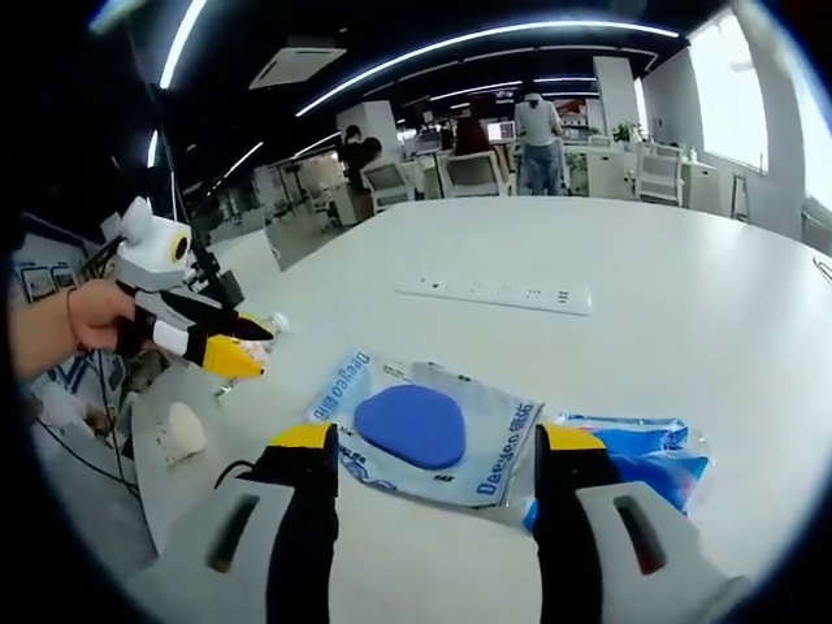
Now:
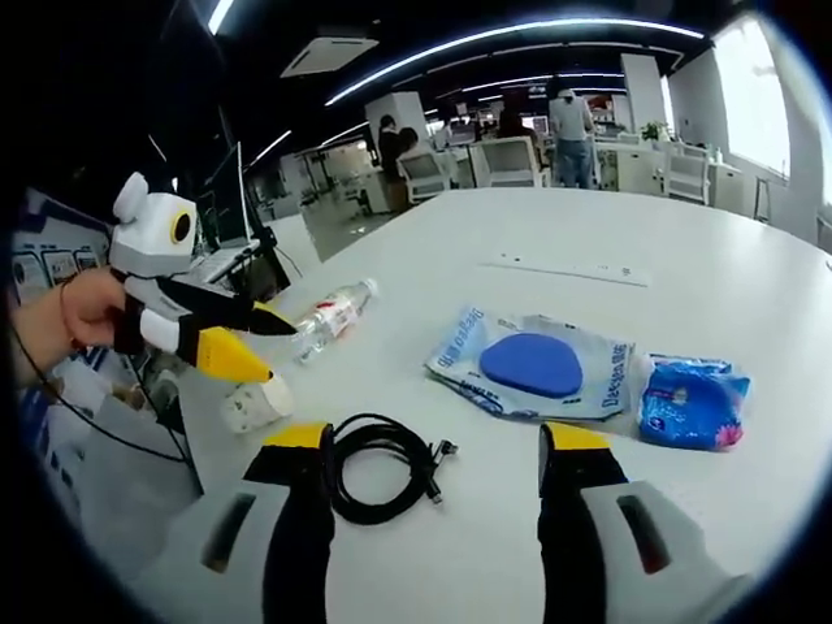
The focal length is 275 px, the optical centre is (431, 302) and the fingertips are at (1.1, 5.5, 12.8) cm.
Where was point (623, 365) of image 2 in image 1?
[519, 437]
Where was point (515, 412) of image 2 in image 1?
[375, 482]
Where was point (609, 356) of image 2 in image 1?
[507, 420]
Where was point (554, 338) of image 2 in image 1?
[441, 393]
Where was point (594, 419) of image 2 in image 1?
[466, 506]
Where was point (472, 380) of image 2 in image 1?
[342, 437]
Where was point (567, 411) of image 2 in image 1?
[435, 490]
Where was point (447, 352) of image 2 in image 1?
[324, 404]
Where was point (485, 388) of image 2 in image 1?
[352, 448]
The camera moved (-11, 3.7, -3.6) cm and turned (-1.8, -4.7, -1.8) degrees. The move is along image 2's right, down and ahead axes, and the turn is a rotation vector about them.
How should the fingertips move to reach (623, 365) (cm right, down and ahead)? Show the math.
Match in image 1: (519, 437)
Lens distortion: too large to triangulate
Depth by eye ≈ 21.7 cm
Right of the camera ≈ 19.0 cm
Down from the camera ≈ 6.3 cm
From the fingertips = (right, down, depth) - fingertips = (19.0, 6.3, 21.7) - (1.1, 5.5, 12.8) = (17.9, 0.8, 8.9) cm
Between the fingers? no
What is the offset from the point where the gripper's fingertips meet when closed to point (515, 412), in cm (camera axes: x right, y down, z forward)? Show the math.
Match in image 1: (375, 482)
Lens distortion: too large to triangulate
Depth by eye ≈ 22.7 cm
Right of the camera ≈ 7.7 cm
Down from the camera ≈ 10.0 cm
From the fingertips = (right, down, depth) - fingertips = (7.7, 10.0, 22.7) - (1.1, 5.5, 12.8) = (6.6, 4.5, 9.9) cm
Between the fingers? no
